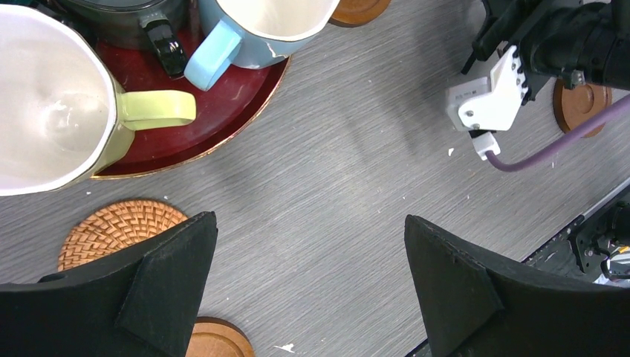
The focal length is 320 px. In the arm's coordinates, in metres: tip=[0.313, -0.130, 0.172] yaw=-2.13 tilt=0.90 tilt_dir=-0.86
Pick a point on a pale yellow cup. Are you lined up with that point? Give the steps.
Pale yellow cup: pixel (70, 115)
Where the gripper would land if it went straight down: (251, 196)
Offset right in the image ≈ -0.134 m
Offset up in the image ≈ 0.064 m
Image right, in the arm's axes = (cos(yaw), sin(yaw)) = (cos(-2.13), sin(-2.13)) = (-0.531, -0.848)
Image up, in the arm's axes = (-sin(yaw), cos(yaw)) = (0.848, -0.531)
Move = offset right × image right + offset up × image up = -0.134 × (-0.531, -0.848) + 0.064 × (0.848, -0.531) = (0.125, 0.080) m
Target = tip + move = (0.313, -0.130) + (0.125, 0.080) = (0.438, -0.050) m
Length of the move = √(0.125² + 0.080²) = 0.148 m
Lined up (within 0.02 m)? 0.148 ≥ 0.02, so no
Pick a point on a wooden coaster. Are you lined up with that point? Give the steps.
Wooden coaster: pixel (130, 221)
Where the gripper would land if it went straight down: (251, 196)
Offset right in the image ≈ -0.099 m
Offset up in the image ≈ -0.017 m
Image right, in the arm's axes = (cos(yaw), sin(yaw)) = (cos(-2.13), sin(-2.13)) = (-0.531, -0.848)
Image up, in the arm's axes = (-sin(yaw), cos(yaw)) = (0.848, -0.531)
Move = offset right × image right + offset up × image up = -0.099 × (-0.531, -0.848) + (-0.017) × (0.848, -0.531) = (0.038, 0.093) m
Target = tip + move = (0.313, -0.130) + (0.038, 0.093) = (0.351, -0.037) m
Length of the move = √(0.038² + 0.093²) = 0.100 m
Lined up (within 0.02 m)? 0.100 ≥ 0.02, so no
